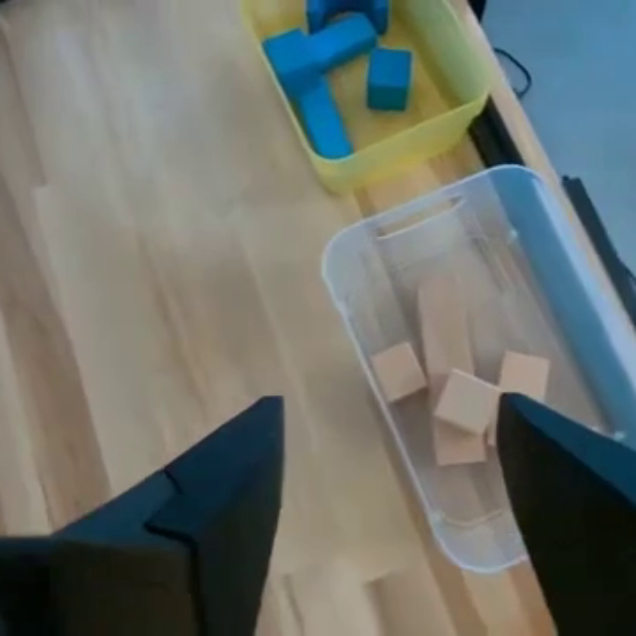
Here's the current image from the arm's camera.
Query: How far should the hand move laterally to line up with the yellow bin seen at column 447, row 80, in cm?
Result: 6.5 cm right
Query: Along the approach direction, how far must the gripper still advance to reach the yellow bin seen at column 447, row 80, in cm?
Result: ~35.5 cm
